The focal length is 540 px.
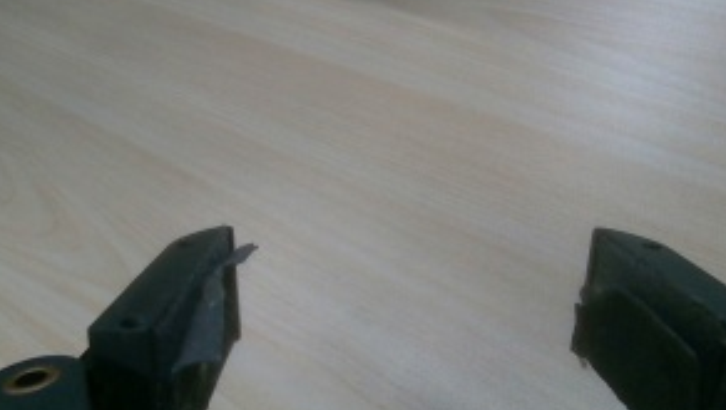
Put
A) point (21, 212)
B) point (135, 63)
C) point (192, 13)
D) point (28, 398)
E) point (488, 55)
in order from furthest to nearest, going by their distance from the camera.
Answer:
point (192, 13)
point (135, 63)
point (488, 55)
point (21, 212)
point (28, 398)

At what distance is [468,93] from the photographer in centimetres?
22.1

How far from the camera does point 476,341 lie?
15.4 cm

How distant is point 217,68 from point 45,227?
0.102 metres

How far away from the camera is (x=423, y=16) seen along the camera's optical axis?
0.849 ft

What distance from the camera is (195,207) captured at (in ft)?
0.653

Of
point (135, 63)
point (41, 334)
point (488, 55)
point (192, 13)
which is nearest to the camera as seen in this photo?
point (41, 334)

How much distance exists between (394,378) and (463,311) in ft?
0.096

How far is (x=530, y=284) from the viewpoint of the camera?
16.4 centimetres

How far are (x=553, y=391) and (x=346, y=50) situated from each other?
0.171m

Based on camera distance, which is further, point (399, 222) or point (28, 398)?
point (399, 222)

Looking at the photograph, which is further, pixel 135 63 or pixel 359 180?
pixel 135 63

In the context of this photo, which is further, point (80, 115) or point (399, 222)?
point (80, 115)

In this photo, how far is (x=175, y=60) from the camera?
0.260 meters

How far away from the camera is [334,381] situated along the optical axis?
0.151 meters

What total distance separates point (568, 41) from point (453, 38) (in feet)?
0.160

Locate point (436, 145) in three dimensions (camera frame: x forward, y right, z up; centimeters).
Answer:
(20.5, 2.8, 2.2)

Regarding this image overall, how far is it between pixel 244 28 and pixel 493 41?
121 mm

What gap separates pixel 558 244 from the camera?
171 millimetres

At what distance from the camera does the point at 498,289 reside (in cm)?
16.4

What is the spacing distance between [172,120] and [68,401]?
18.9 cm

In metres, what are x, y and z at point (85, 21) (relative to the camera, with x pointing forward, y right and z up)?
(0.294, -0.150, 0.100)

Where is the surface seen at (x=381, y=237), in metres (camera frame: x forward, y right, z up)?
(0.181, 0.006, -0.011)
